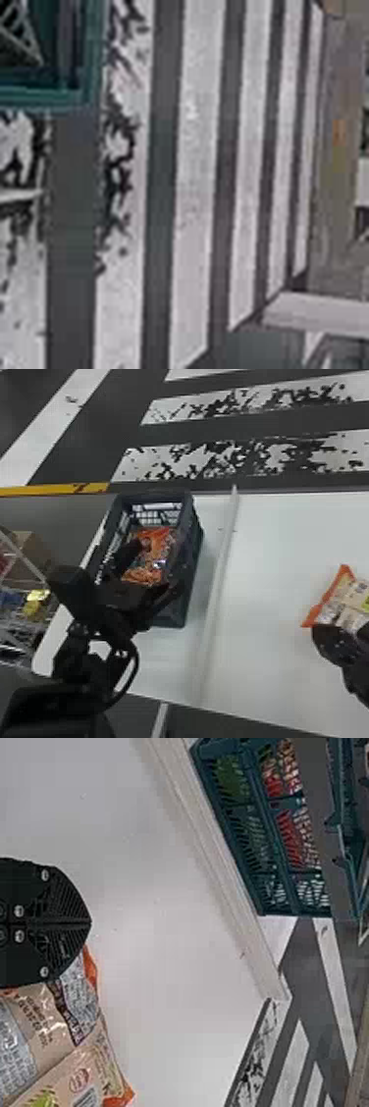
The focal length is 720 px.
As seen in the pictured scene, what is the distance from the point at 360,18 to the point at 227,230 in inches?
134.75

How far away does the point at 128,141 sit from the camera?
8.859 ft

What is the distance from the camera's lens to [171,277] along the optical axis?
10.588 feet

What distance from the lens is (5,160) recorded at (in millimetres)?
1988

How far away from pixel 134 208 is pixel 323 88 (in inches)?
163.64

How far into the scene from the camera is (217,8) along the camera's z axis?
3568mm

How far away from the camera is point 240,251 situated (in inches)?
167.78

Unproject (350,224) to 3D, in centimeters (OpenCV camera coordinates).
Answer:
(181.6, 43.1, 769.6)

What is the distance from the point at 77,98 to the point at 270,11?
4.232 metres

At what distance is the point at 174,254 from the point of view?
323.6cm

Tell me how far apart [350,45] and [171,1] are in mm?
4588

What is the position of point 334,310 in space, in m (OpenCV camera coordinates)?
(1.089, 0.917, 5.100)

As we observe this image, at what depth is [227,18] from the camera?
3.728 meters

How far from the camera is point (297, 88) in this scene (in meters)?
5.412

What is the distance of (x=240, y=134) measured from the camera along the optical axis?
408.7 centimetres

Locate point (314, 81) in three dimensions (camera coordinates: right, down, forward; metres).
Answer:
(1.102, -0.865, 6.073)

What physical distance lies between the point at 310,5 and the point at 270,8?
1.329 meters
